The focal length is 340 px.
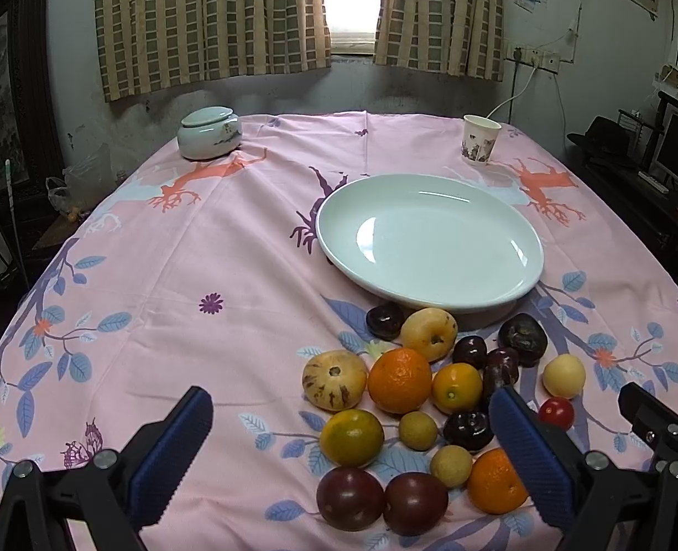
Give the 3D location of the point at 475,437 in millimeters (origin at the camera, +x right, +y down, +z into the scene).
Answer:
(88, 104, 188)

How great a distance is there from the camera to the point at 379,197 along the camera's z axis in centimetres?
43.5

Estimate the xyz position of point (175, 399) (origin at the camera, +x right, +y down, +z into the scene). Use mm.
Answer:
(-132, 97, 237)

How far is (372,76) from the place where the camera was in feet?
3.639

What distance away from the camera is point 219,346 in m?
0.278

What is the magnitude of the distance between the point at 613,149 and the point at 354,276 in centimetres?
133.0

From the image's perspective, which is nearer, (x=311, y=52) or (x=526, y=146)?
(x=526, y=146)

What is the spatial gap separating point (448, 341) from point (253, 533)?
199mm

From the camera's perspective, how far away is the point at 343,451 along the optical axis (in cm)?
18.6

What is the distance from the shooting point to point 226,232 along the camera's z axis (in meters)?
0.407

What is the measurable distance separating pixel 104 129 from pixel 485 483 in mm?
1702

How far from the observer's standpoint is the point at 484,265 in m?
0.350

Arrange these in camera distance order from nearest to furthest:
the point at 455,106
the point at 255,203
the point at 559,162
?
the point at 255,203, the point at 559,162, the point at 455,106

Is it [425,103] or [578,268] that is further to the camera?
[425,103]

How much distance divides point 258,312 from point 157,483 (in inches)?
9.68

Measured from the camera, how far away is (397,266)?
34.7 centimetres

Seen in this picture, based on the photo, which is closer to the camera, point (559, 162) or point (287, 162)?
point (287, 162)

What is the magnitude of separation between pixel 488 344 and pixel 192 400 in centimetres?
25.7

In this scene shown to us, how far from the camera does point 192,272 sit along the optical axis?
1.155 ft

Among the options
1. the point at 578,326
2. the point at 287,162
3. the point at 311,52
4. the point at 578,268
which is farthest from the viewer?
the point at 311,52

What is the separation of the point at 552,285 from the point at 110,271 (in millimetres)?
522

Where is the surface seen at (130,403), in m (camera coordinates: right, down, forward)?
(-0.173, 0.103, 0.228)

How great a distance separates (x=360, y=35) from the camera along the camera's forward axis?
1.033 m
